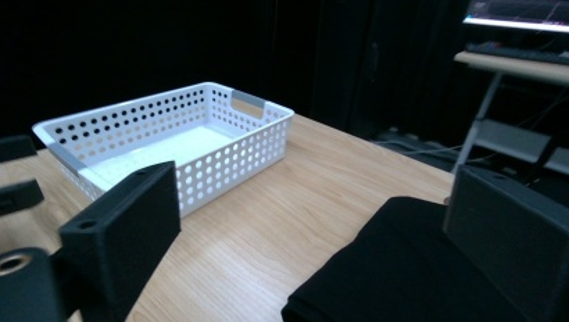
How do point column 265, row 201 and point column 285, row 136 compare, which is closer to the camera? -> Point column 265, row 201
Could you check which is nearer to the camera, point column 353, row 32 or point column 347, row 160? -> Point column 347, row 160
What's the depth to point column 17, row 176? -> About 16.4 in
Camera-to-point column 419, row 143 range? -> About 86.8 in
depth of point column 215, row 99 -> About 22.7 in
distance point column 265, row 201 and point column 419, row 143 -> About 81.4 in
